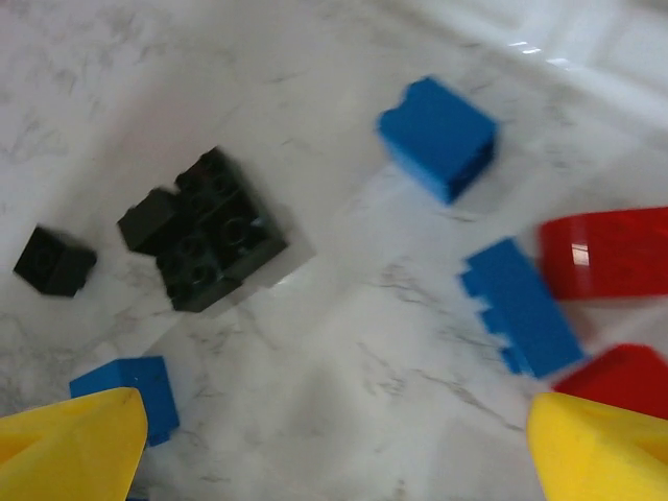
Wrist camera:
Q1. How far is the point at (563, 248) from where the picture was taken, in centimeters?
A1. 15.6 centimeters

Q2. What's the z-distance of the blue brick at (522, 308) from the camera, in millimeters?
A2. 141 millimeters

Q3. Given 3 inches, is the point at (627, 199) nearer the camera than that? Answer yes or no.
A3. no

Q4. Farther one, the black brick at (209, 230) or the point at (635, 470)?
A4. the black brick at (209, 230)

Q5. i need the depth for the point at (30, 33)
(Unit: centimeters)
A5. 31.1 centimeters

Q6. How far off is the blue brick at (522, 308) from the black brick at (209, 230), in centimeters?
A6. 14.4 centimeters

